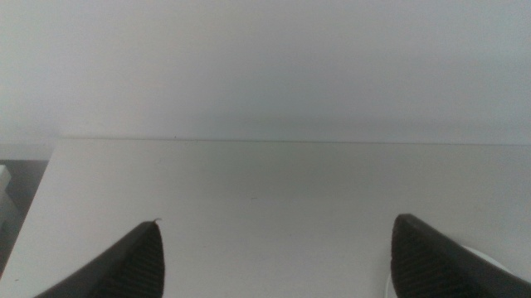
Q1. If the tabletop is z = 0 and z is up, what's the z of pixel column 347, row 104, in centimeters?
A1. 8.8

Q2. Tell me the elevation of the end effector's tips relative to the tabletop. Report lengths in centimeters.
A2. 32.6

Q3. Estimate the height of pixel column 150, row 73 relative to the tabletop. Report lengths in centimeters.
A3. 13.0

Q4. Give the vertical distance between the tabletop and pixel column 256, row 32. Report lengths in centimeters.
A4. 20.2

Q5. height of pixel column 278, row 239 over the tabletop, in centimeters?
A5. 0.0

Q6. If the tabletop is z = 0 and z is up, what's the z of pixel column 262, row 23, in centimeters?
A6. 21.3

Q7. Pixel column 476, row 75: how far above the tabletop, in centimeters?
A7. 15.0

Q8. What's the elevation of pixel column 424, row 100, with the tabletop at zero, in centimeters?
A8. 10.1

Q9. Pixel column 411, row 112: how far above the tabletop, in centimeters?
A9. 7.5

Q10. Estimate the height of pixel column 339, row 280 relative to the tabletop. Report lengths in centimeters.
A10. 0.0

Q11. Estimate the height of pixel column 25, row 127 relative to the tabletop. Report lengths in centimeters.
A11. 2.2

